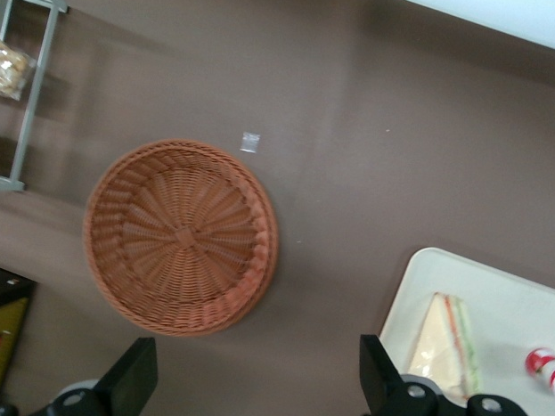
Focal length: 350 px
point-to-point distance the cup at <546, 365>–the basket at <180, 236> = 580 millimeters
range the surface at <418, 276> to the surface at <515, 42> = 385 millimeters
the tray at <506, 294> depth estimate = 529 millimeters
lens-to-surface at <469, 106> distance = 528 millimeters
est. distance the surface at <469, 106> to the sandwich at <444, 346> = 378 millimeters
